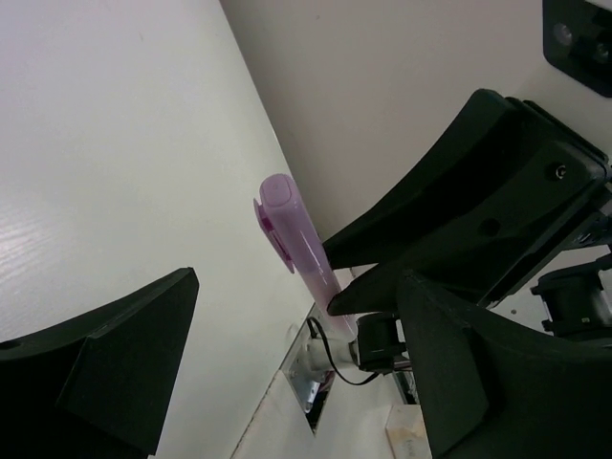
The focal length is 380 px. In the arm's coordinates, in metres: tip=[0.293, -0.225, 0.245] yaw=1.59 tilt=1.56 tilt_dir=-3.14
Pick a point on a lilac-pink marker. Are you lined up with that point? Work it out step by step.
Lilac-pink marker: at (285, 224)
Where the gripper would land if lowered straight down: left of the picture
Offset right in the picture ≈ -0.019 m (measured parallel to the ground, though from here the point appears right of the landing spot)
Offset up in the picture ≈ 0.010 m
Picture right, in the arm's axes = (cos(yaw), sin(yaw)) = (cos(1.59), sin(1.59)) = (-0.019, 1.000)
Picture up, in the arm's axes = (-sin(yaw), cos(yaw)) = (-1.000, -0.019)
Move = offset right × picture right + offset up × picture up = -0.019 × (-0.019, 1.000) + 0.010 × (-1.000, -0.019) = (-0.010, -0.019) m
Target = tip + move = (0.293, -0.225) + (-0.010, -0.019) = (0.283, -0.244) m
Length of the move = √((-0.010)² + (-0.019)²) = 0.021 m
Lined up (within 0.02 m)? 0.021 ≥ 0.02, so no
